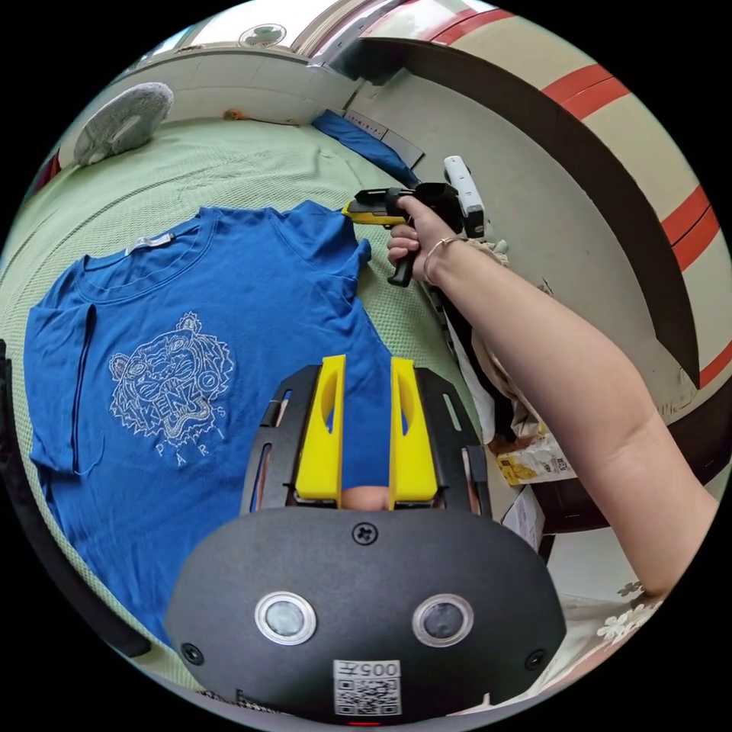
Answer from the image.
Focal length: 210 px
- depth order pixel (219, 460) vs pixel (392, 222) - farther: Pixel (392, 222).
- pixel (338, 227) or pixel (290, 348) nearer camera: Pixel (290, 348).
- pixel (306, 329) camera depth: 27.0 centimeters.
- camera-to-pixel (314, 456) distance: 7.2 centimeters.
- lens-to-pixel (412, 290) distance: 42.8 centimeters.
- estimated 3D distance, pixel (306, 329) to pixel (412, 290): 26.0 centimeters.
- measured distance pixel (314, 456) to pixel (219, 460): 17.8 centimeters.
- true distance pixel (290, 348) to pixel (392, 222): 23.9 centimeters.
